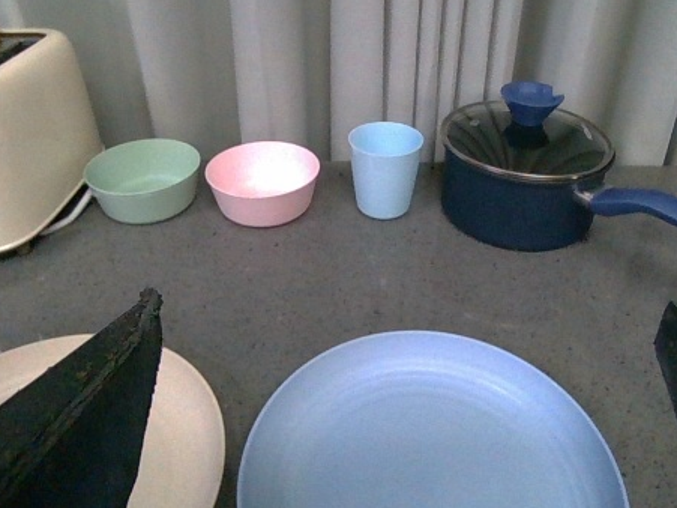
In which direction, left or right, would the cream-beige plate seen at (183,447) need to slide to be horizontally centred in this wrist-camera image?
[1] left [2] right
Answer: [2] right
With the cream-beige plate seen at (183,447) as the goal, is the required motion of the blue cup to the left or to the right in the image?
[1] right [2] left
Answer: [2] left
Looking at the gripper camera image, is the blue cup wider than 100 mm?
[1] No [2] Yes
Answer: [1] No
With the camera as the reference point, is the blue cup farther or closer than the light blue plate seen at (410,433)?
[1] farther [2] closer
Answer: [1] farther
